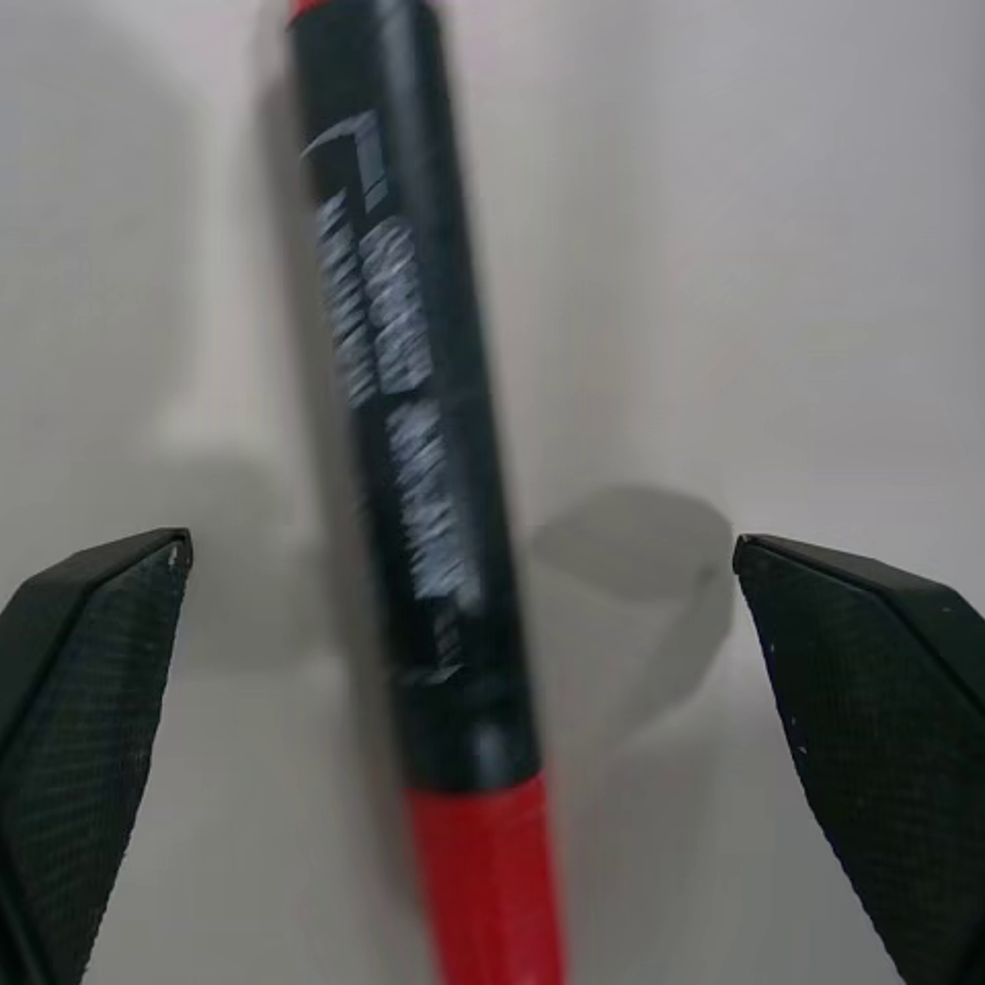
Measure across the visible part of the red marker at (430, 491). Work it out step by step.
Actual span ≈ 1.6 cm
Edge pixels: (363, 501), (501, 482)
Span in the image = √((501 − 363)² + (501 − 482)²) = 139 px
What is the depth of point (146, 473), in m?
0.105
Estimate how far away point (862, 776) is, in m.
0.076
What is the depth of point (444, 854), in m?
0.097
